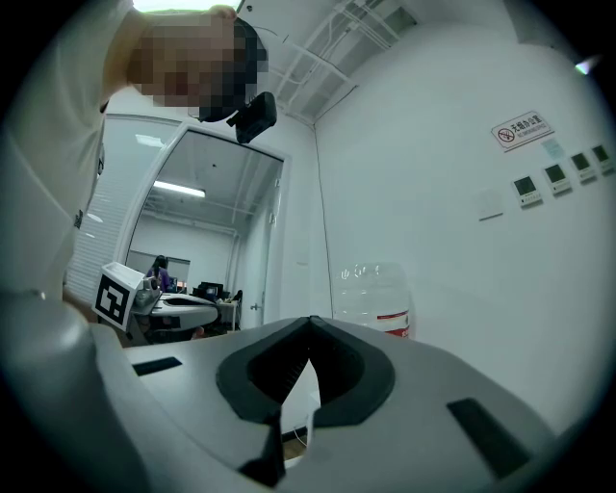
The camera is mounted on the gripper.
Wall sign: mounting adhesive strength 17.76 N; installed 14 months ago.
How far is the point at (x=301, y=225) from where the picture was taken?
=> 1115 mm
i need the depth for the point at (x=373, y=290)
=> 380 mm
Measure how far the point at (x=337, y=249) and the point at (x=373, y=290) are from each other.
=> 493 mm
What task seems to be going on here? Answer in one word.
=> Unclear
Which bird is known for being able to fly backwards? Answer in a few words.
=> The hummingbird
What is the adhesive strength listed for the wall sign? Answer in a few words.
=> 17.76 N
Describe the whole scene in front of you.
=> A wide, fisheye view shows a white-walled indoor room with a dark-edged gripper in the foreground and a person in a light-coloured top leaning in on the left, their face pixelated. Through a doorway there is another room with someone in purple and what looks like office equipment. On the right, a sign and several small panels are mounted on the wall, above a clear, plastic-looking object with a red label.
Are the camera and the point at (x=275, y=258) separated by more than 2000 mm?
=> nope
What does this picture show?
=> It shows a gripper's-eye view of a white room, with a person leaning over on the left, a doorway to another room, and a sign and control panels on the right wall.
